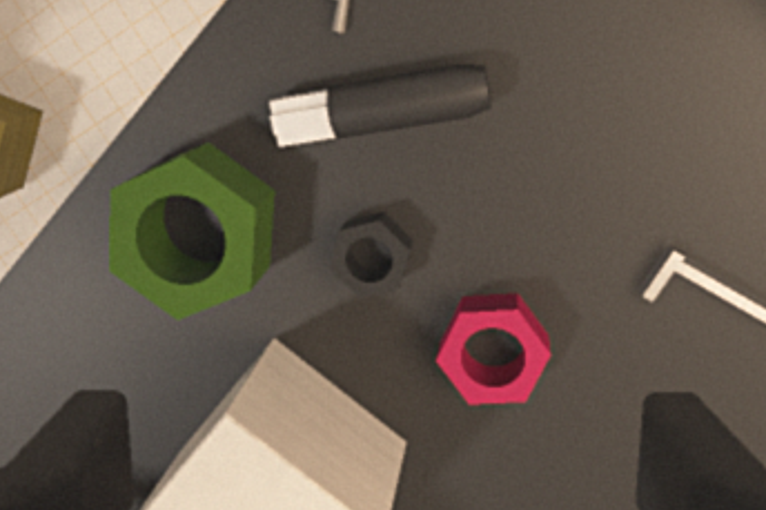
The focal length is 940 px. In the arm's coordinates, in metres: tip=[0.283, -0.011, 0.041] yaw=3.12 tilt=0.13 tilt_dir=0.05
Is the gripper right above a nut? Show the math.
Nut: at (488, 377)
Spot straight below the gripper: (450, 205)
Error right in the picture ≈ 0.012 m
Error up in the picture ≈ -0.046 m
Picture right, in the arm's axes = (cos(yaw), sin(yaw)) = (cos(3.12), sin(3.12)) = (-1.000, 0.022)
Picture up, in the arm's axes = (-sin(yaw), cos(yaw)) = (-0.022, -1.000)
Move = error right · picture right + error up · picture up = 0.012 · (-1.000, 0.022) + (-0.046) · (-0.022, -1.000) = (-0.011, 0.046) m
Goal = tip + move = (0.283, -0.011) + (-0.011, 0.046) = (0.272, 0.035) m
Distance to move = √((-0.011)² + 0.046²) = 0.047 m
Lined up (within 0.02 m)? 0.047 ≥ 0.02, so no
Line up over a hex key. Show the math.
Hex key: at (711, 286)
Spot straight below the gripper: (450, 205)
Error right in the picture ≈ 0.067 m
Error up in the picture ≈ -0.018 m
Picture right, in the arm's axes = (cos(yaw), sin(yaw)) = (cos(3.12), sin(3.12)) = (-1.000, 0.022)
Picture up, in the arm's axes = (-sin(yaw), cos(yaw)) = (-0.022, -1.000)
Move = error right · picture right + error up · picture up = 0.067 · (-1.000, 0.022) + (-0.018) · (-0.022, -1.000) = (-0.067, 0.019) m
Goal = tip + move = (0.283, -0.011) + (-0.067, 0.019) = (0.216, 0.008) m
Distance to move = √((-0.067)² + 0.019²) = 0.070 m
Lined up before moving (within 0.02 m)? 0.070 ≥ 0.02, so no
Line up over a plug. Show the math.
Plug: at (381, 103)
Spot straight below the gripper: (450, 205)
Error right in the picture ≈ -0.017 m
Error up in the picture ≈ 0.029 m
Picture right, in the arm's axes = (cos(yaw), sin(yaw)) = (cos(3.12), sin(3.12)) = (-1.000, 0.022)
Picture up, in the arm's axes = (-sin(yaw), cos(yaw)) = (-0.022, -1.000)
Move = error right · picture right + error up · picture up = -0.017 · (-1.000, 0.022) + 0.029 · (-0.022, -1.000) = (0.016, -0.029) m
Goal = tip + move = (0.283, -0.011) + (0.016, -0.029) = (0.299, -0.040) m
Distance to move = √(0.016² + (-0.029)²) = 0.033 m
Lined up before moving (within 0.02 m)? 0.033 ≥ 0.02, so no
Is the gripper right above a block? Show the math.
Block: at (275, 477)
Spot straight below the gripper: (450, 205)
Error right in the picture ≈ -0.038 m
Error up in the picture ≈ -0.057 m
Picture right, in the arm's axes = (cos(yaw), sin(yaw)) = (cos(3.12), sin(3.12)) = (-1.000, 0.022)
Picture up, in the arm's axes = (-sin(yaw), cos(yaw)) = (-0.022, -1.000)
Move = error right · picture right + error up · picture up = -0.038 · (-1.000, 0.022) + (-0.057) · (-0.022, -1.000) = (0.039, 0.056) m
Goal = tip + move = (0.283, -0.011) + (0.039, 0.056) = (0.322, 0.045) m
Distance to move = √(0.039² + 0.056²) = 0.068 m
Lined up (within 0.02 m)? 0.068 ≥ 0.02, so no
